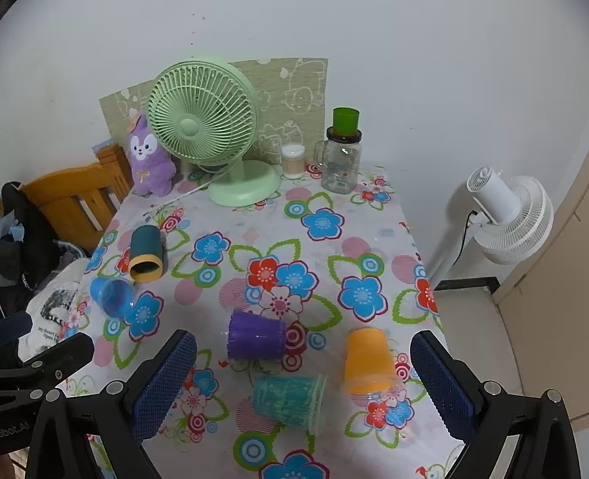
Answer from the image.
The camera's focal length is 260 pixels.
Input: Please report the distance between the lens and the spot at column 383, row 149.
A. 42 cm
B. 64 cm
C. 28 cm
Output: B.
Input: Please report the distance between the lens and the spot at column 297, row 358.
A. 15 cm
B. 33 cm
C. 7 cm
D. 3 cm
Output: B.
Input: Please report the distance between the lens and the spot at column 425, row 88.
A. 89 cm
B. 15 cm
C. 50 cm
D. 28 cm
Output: C.
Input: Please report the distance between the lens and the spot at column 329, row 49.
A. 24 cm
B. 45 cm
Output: B.
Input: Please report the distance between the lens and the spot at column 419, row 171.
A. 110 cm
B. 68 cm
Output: B.
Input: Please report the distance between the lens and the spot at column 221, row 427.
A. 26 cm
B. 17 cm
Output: A.
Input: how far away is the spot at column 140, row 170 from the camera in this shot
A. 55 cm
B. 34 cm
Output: A.
